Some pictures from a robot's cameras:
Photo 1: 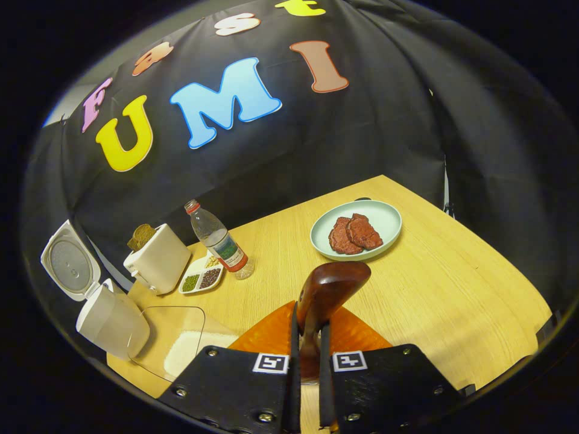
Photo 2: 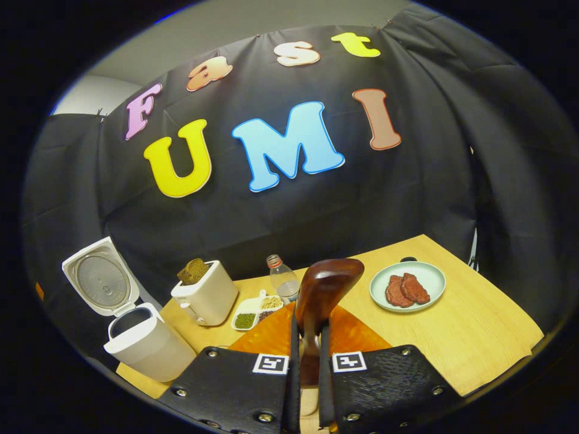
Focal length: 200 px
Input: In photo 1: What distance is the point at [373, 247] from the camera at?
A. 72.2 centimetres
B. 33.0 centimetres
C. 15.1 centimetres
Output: B.
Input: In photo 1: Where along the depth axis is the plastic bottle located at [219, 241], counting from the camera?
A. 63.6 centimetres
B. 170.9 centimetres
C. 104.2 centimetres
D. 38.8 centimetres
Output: D.
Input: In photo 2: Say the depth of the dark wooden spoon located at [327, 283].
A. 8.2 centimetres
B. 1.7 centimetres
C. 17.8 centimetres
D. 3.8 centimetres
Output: A.
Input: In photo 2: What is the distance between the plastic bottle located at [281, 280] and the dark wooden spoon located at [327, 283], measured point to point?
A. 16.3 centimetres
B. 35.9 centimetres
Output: B.
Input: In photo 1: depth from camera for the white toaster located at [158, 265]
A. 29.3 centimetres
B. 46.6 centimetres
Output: B.
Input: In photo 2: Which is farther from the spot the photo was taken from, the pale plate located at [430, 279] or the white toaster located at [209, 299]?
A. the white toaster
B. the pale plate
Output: A.
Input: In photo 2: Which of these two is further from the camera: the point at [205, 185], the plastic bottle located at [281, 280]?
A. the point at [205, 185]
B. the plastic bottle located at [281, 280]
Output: A.
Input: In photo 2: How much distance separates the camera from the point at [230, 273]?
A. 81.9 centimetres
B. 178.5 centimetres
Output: A.
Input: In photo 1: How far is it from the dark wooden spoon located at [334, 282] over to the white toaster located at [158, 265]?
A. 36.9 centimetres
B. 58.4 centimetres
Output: B.
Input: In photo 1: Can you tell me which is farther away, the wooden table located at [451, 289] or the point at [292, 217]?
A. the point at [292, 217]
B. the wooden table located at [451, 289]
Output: A.
